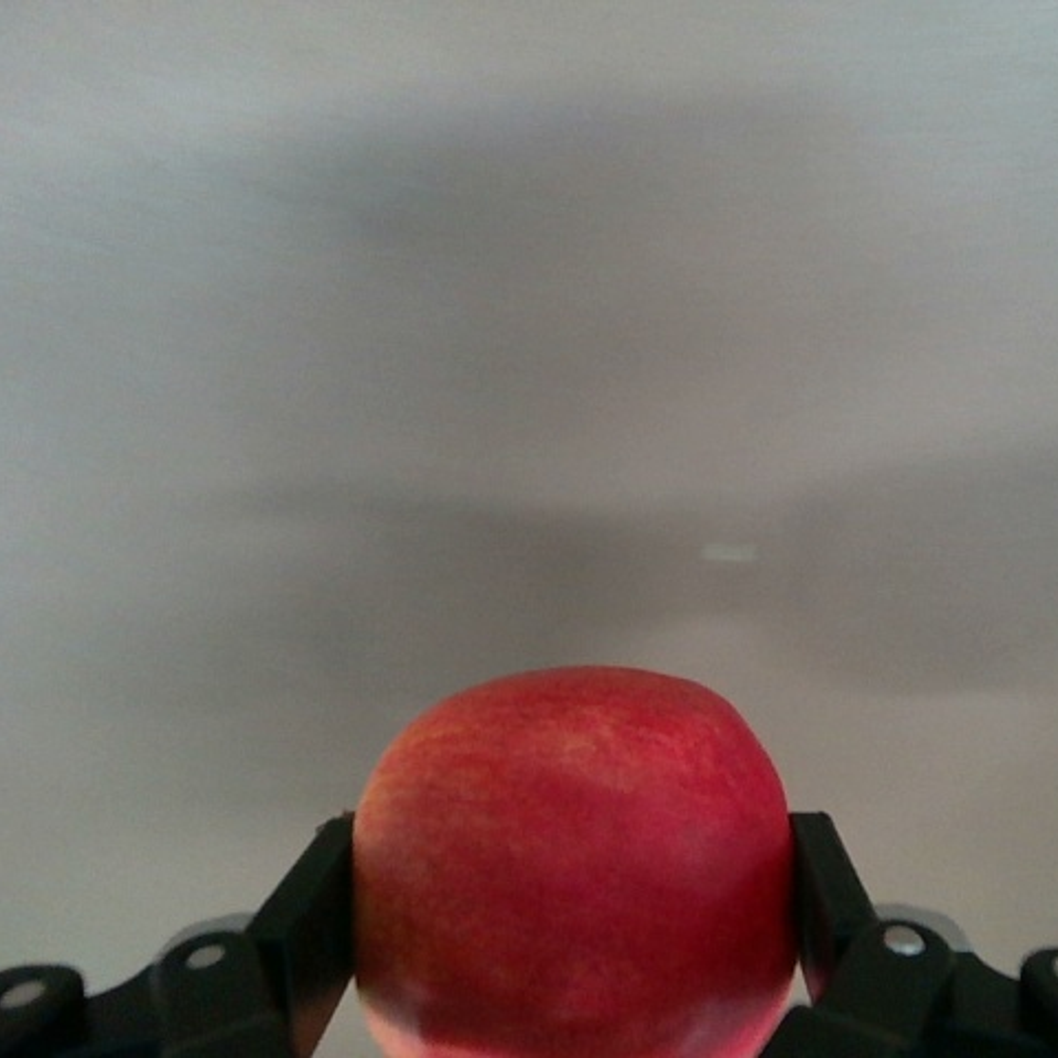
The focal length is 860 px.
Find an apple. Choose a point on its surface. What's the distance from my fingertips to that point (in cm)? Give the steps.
Where the fingertips would meet: pixel (579, 843), depth ≈ 16.4 cm
Apple: pixel (574, 843), depth ≈ 12.1 cm
Ahead = object depth - fingertip depth = 12.1 - 16.4 = -4.3 cm
Right of the fingertips ≈ 0.2 cm
Down from the fingertips ≈ -1.6 cm
Distance = sqrt(ahead^2 + right^2 + down^2) = sqrt((-4.3)^2 + 0.2^2 + (-1.6)^2) = 4.6 cm
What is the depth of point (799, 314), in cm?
21.8
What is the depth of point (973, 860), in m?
0.290
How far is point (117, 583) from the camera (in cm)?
28.8
